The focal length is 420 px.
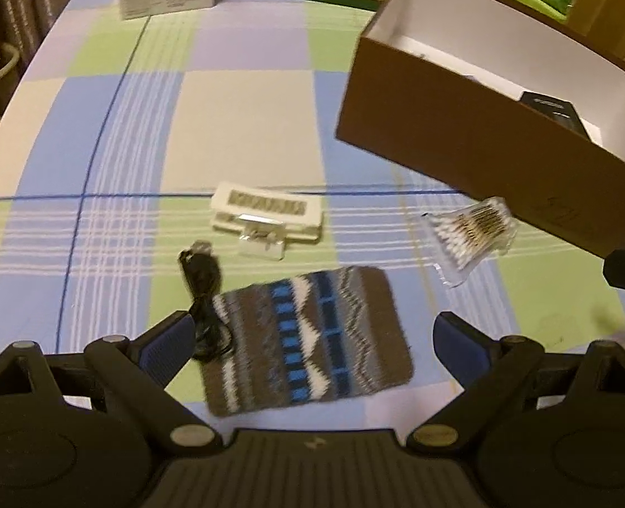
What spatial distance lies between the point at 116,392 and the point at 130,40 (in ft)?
1.632

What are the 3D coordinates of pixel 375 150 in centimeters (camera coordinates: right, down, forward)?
(6.0, -9.8, 38.5)

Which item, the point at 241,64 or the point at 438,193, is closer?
the point at 438,193

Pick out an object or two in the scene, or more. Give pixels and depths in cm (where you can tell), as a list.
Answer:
- black cable [203,301]
- checked tablecloth [243,101]: 40.3 cm
- white clip [265,215]: 31.2 cm
- knitted pouch [312,337]: 27.6 cm

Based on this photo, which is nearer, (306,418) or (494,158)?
(306,418)

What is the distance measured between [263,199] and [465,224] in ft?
0.564

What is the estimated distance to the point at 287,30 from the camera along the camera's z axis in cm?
47.9

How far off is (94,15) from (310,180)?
1.349 feet

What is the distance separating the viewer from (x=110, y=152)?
35.0 cm

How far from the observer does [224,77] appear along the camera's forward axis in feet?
1.372

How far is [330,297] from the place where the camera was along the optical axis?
11.38 inches

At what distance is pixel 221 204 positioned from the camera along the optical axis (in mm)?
314

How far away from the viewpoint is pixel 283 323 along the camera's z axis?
0.910 ft

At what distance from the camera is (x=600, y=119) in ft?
1.537

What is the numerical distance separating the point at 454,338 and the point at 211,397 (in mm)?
175

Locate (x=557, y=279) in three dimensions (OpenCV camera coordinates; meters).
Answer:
(0.235, 0.029, 0.350)

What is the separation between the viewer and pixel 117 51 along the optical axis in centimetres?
42.0

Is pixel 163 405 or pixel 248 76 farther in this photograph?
pixel 248 76
